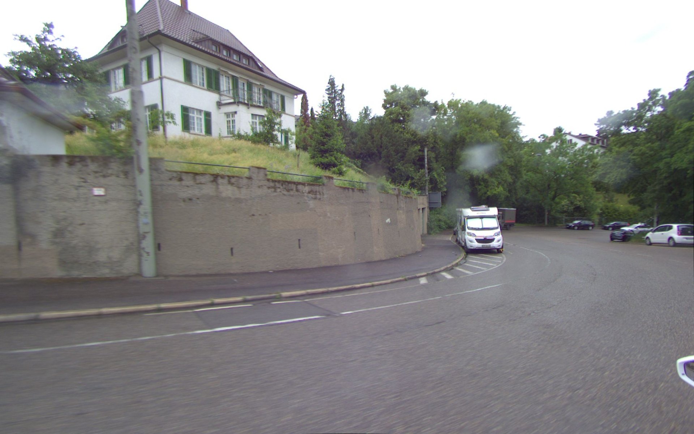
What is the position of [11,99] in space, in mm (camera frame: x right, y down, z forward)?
(-7899, -2694, 8303)

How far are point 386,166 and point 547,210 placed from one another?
3793 cm

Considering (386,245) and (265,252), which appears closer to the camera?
(265,252)

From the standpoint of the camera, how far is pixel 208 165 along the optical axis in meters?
12.9

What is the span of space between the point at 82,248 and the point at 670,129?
3351cm

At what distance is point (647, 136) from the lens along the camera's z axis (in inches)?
1148

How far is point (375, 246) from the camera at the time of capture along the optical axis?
15.9m

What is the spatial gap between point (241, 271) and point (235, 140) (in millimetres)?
10190

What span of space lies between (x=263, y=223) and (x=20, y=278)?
5.95m

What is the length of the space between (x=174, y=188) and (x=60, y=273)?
3226mm

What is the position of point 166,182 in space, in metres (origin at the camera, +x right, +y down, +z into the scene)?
(-5.07, -1.00, 9.83)

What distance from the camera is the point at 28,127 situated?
9.05m

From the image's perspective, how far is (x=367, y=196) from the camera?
15693 millimetres

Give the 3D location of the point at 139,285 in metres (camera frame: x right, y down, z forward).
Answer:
(-4.86, 1.45, 8.22)

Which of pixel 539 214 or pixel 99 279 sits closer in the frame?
pixel 99 279

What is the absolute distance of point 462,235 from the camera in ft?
72.7

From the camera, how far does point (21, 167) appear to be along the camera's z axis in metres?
8.35

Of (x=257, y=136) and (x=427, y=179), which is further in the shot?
(x=427, y=179)

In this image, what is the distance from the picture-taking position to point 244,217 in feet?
36.6

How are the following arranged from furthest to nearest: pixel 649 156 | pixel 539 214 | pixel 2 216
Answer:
pixel 539 214, pixel 649 156, pixel 2 216

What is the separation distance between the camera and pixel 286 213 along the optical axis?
12139 millimetres

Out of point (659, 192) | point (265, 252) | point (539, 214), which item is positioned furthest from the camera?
point (539, 214)

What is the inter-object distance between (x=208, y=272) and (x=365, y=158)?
33804 mm
